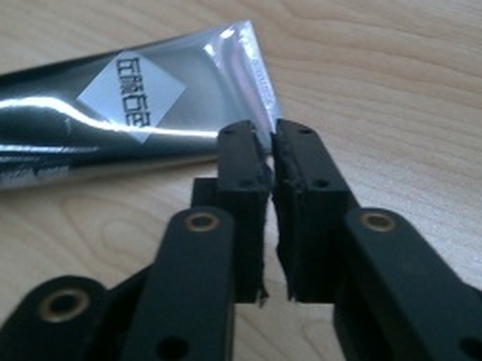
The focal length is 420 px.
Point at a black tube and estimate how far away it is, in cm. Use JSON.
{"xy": [43, 127], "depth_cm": 14.6}
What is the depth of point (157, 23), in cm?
19.5
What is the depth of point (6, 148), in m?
0.143
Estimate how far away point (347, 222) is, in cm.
7.3
